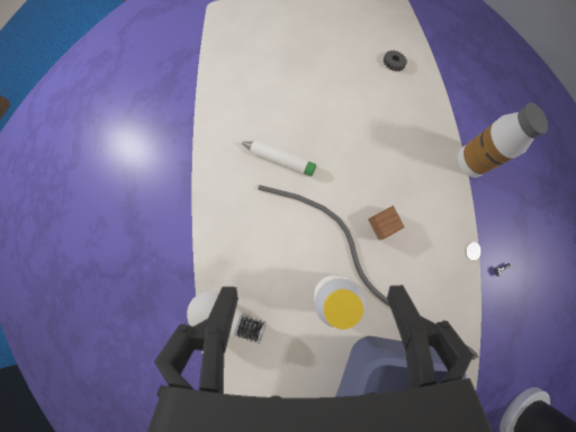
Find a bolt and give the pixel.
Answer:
[501,269]

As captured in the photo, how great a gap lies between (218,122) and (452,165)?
0.293 meters

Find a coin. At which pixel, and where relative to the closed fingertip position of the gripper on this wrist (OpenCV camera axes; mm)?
(473, 251), offset (202, -4, 121)

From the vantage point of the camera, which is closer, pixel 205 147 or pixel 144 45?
pixel 205 147

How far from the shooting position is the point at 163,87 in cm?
34.5

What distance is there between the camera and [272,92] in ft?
1.070

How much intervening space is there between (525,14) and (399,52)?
339mm

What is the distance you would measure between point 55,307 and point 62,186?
19.2 cm

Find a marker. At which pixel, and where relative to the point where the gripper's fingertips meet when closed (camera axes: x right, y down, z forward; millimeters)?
(280,156), offset (-23, -109, 142)

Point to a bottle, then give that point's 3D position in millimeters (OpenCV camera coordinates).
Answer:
(339, 303), at (38, 64, 198)

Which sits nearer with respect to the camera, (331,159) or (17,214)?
(331,159)

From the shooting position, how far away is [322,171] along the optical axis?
1.006 ft

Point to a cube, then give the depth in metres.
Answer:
(386, 223), 0.268 metres

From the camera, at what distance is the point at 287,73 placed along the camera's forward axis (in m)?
0.329

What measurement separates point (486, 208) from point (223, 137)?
0.336 metres

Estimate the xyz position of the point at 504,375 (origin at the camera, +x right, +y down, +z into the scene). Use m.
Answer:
(0.289, 0.212, 0.250)

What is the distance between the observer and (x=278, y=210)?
30.4 centimetres

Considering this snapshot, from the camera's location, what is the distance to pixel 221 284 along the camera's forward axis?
29.8 cm

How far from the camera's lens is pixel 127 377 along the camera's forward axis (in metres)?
0.291

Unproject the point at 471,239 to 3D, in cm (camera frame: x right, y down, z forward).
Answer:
(21.8, 2.7, 28.1)

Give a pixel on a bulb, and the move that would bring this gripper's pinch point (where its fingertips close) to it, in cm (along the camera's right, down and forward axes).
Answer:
(240,322), offset (-6.2, 5.9, 10.2)

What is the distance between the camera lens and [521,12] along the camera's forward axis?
11.60 inches
